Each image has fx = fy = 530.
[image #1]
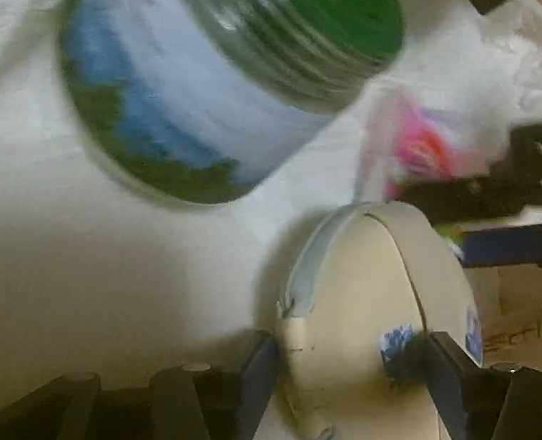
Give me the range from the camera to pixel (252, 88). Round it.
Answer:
About 12 cm
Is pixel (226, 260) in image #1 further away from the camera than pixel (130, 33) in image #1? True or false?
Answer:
True
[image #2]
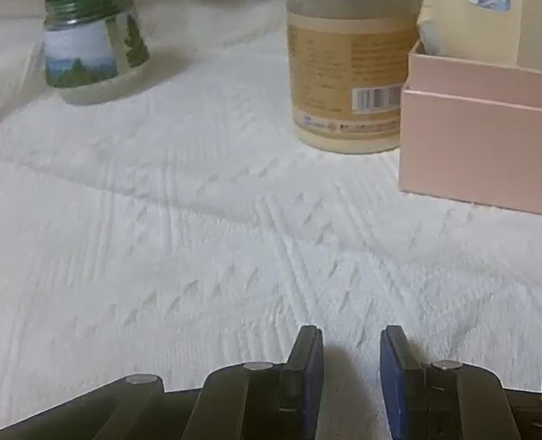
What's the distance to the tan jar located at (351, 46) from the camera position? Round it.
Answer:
About 25 cm
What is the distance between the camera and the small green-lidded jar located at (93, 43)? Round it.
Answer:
About 36 cm
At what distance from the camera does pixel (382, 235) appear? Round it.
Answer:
About 22 cm
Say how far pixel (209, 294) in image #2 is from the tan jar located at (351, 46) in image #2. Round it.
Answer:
About 14 cm
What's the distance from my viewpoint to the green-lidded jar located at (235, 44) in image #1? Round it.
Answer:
About 11 cm
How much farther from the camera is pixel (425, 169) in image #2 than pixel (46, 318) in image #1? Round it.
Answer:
11 cm
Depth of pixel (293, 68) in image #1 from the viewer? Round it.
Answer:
About 12 cm
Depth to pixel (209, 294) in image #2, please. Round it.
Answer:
About 20 cm
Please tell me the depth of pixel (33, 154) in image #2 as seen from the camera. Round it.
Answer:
About 32 cm
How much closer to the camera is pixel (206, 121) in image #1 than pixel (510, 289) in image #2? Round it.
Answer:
6 cm
